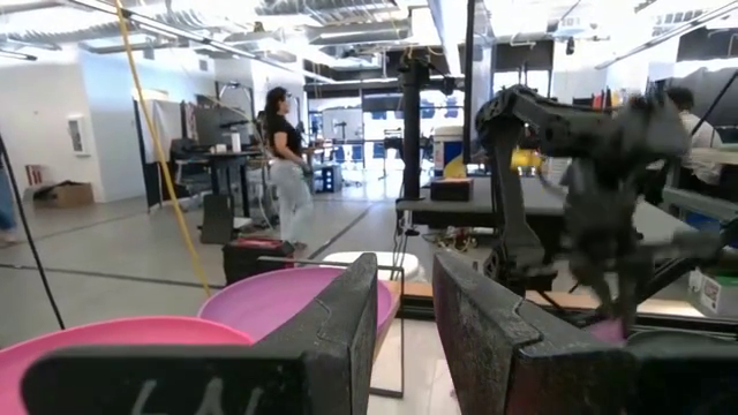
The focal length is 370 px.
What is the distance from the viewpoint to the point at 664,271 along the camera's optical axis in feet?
1.910

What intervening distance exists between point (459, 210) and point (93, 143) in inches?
226.95

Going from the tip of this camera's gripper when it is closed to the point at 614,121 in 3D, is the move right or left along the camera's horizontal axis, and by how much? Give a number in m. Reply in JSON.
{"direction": "right", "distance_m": 0.254}

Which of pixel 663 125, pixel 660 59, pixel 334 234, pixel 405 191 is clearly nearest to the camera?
pixel 663 125

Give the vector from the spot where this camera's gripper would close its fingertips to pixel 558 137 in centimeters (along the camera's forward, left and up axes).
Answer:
(37.1, -23.1, 11.4)

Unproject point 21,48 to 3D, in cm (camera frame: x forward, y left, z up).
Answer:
(484.7, 459.0, 212.0)

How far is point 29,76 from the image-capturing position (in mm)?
4896

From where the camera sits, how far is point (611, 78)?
16.696 feet

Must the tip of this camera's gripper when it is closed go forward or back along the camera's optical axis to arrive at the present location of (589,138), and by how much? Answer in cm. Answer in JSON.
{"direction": "forward", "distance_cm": 32.1}

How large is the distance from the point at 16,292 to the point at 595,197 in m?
3.825

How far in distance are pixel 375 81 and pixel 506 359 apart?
18.024 ft

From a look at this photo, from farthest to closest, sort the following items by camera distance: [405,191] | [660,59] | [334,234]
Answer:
[660,59]
[334,234]
[405,191]

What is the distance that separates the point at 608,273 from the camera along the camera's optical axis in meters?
0.390

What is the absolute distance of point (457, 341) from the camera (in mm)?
84

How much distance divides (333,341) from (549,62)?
610.1 cm

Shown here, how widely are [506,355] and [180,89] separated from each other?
20.068 ft

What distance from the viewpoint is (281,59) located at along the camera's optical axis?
5.239 metres

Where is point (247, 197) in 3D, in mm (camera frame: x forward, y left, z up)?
(4227, 1414, 150)

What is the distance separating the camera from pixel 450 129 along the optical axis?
45.60 inches

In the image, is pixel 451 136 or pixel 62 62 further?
pixel 62 62

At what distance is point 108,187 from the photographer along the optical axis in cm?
518.3

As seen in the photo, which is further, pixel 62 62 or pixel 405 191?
pixel 62 62

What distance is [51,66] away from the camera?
16.027 feet

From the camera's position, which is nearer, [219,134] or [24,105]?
[219,134]

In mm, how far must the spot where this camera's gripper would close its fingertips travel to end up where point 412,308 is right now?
628

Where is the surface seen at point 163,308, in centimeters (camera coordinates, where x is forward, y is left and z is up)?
(249.8, 140.8, -65.7)

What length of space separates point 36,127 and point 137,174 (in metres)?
1.326
